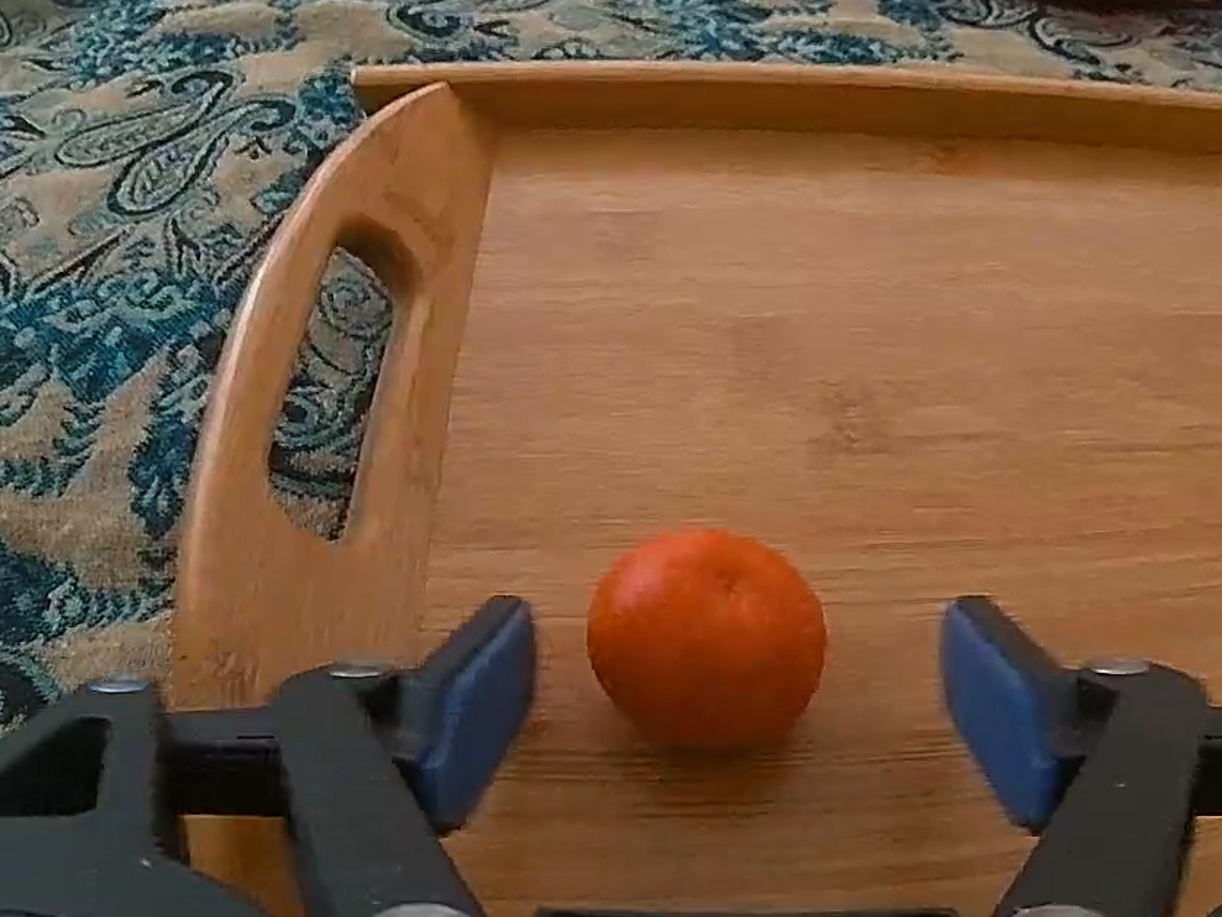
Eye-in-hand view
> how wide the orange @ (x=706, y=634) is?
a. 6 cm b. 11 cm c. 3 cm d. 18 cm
c.
